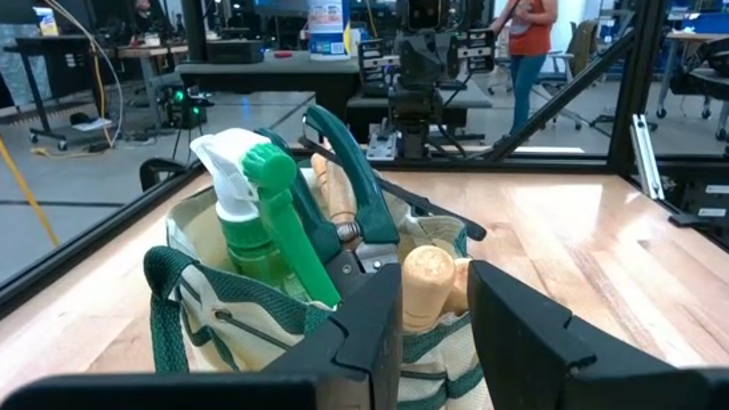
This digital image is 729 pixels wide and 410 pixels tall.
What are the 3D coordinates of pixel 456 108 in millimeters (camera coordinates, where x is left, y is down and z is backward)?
(-225, -235, -1037)

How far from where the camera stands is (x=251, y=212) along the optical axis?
0.191 meters

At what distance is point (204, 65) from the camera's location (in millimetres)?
1085

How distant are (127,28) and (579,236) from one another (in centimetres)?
504.3

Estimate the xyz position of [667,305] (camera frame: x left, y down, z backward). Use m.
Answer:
(-0.280, 0.093, -0.380)

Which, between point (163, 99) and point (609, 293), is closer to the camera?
point (609, 293)

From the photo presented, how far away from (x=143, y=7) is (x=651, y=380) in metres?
5.569

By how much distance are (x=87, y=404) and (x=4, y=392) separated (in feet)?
1.230

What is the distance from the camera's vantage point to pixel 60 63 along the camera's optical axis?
4.162 metres

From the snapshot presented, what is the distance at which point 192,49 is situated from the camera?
3.604 feet

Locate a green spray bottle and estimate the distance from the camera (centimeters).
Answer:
(261, 210), 17.9 centimeters

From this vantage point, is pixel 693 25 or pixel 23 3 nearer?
pixel 23 3

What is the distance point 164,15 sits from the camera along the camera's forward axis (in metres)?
4.708

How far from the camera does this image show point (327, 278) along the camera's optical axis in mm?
198

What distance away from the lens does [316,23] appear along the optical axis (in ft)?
3.574

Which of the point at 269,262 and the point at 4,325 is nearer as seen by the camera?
the point at 269,262

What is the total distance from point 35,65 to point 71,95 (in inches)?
14.48

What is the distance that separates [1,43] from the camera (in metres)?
4.043
